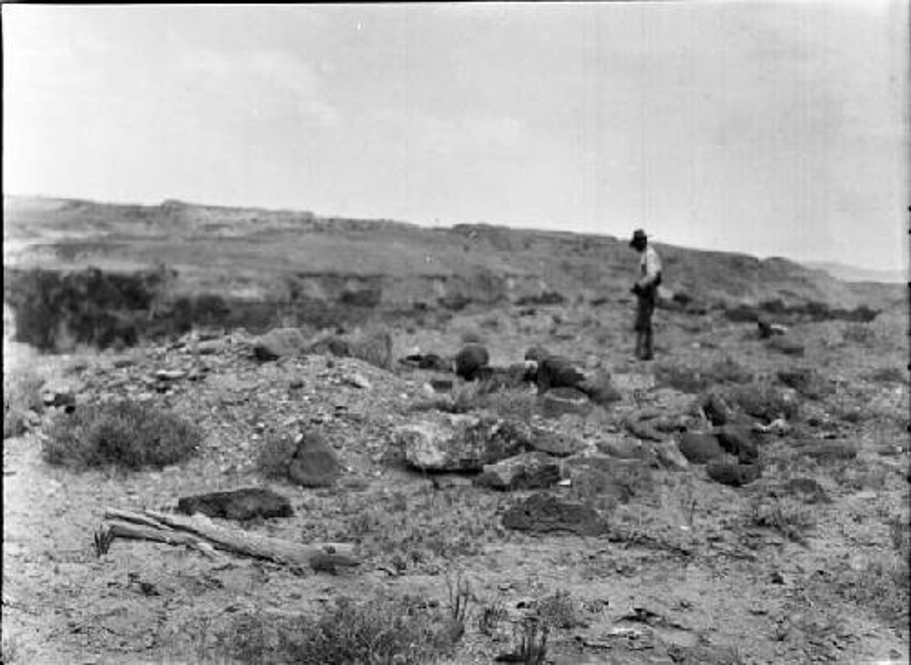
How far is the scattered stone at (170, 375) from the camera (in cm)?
977.3
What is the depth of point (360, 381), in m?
9.570
